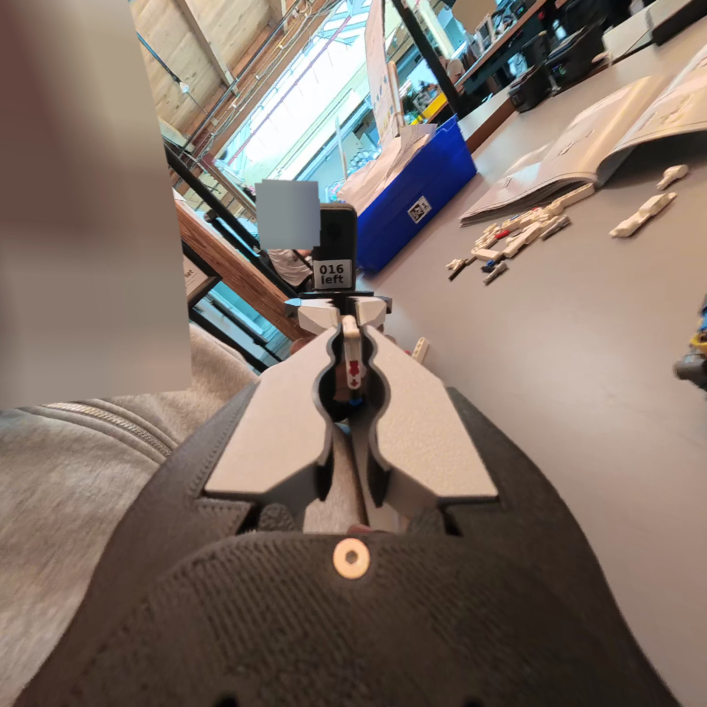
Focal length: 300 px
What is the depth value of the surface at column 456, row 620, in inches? Roughly 1.7 in from the viewpoint.
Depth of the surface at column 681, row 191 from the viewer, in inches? Somewhere near 7.7 in.
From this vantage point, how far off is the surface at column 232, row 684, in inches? It's roughly 1.5 in from the lens.
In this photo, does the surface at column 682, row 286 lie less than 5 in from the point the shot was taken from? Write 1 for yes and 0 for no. 0
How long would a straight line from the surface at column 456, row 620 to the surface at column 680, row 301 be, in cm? They're about 19.6 cm apart.
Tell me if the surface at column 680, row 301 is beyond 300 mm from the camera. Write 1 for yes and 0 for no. 0
